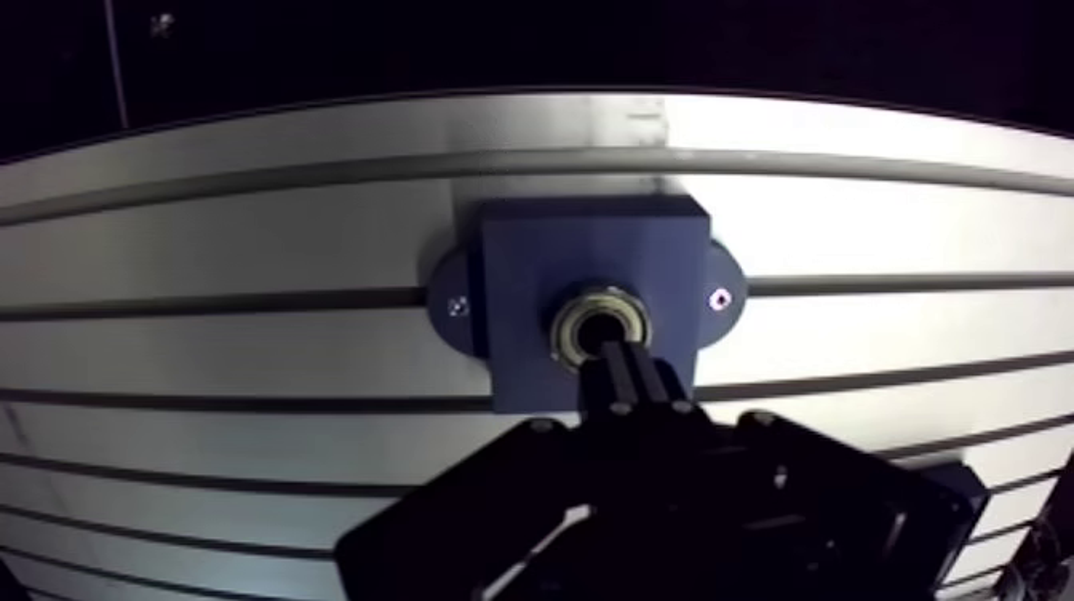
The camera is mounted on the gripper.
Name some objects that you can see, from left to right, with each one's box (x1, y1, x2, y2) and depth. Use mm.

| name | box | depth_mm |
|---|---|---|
| blue block | [478, 197, 711, 412] | 197 |
| metal ring | [550, 286, 652, 371] | 197 |

